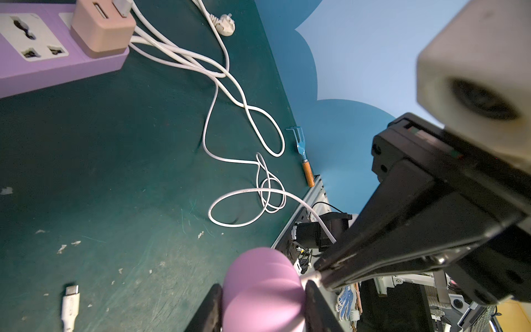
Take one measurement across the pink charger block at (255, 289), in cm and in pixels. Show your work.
Real size ~ 3.6 cm
Endpoints: (223, 289), (304, 289)
Apparent size = 304 - 223 = 81 px
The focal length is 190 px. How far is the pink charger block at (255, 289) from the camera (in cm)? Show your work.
Distance = focal length * real size / apparent size = 190 * 3.6 / 81 = 8.4 cm
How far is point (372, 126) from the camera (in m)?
0.576
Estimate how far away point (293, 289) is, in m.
0.081
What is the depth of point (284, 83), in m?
0.630
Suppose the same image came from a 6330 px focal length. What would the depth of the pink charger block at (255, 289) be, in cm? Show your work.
Distance = focal length * real size / apparent size = 6330 * 3.6 / 81 = 281.3 cm
